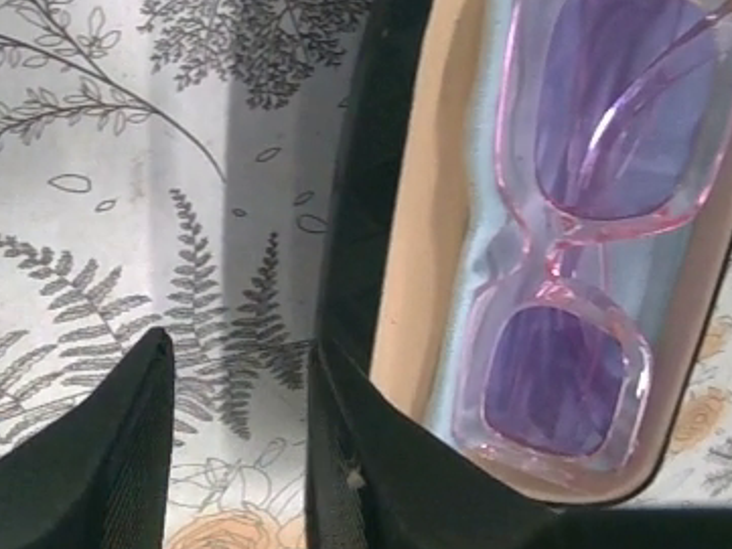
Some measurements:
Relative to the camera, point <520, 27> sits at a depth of 18.3 cm.
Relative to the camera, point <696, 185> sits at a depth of 19.3 cm.
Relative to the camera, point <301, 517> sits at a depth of 25.8 cm.
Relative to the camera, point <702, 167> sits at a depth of 19.1 cm.
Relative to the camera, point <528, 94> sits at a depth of 18.9 cm.
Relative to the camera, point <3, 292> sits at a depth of 17.5 cm.
